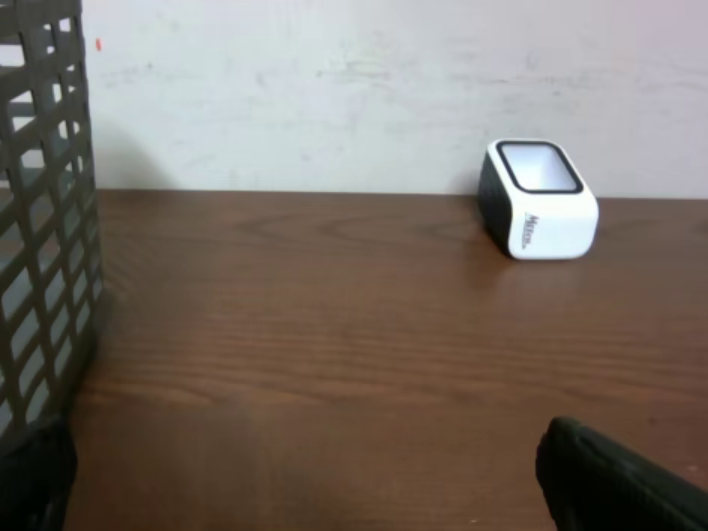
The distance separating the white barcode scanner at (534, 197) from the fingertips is 442 mm.
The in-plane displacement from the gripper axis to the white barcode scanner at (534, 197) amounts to 220 mm right and 69 mm down.
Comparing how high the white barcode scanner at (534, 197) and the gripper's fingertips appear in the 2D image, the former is higher.
